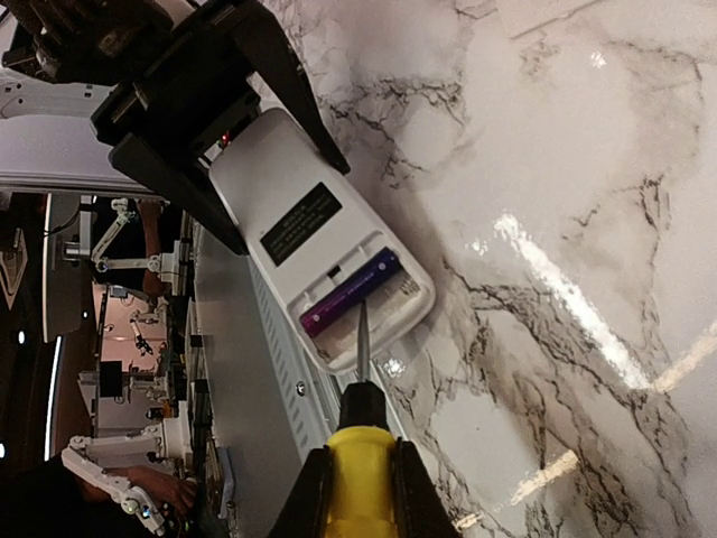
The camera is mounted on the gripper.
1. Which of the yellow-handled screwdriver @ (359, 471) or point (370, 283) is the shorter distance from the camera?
The yellow-handled screwdriver @ (359, 471).
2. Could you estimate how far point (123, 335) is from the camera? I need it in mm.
~3432 millimetres.
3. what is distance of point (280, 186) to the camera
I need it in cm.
~16.7 centimetres.
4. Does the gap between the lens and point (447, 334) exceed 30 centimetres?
Nope.
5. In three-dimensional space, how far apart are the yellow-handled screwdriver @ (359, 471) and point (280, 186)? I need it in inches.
~4.9 inches.
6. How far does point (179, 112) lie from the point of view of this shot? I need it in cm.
~16.5 centimetres.
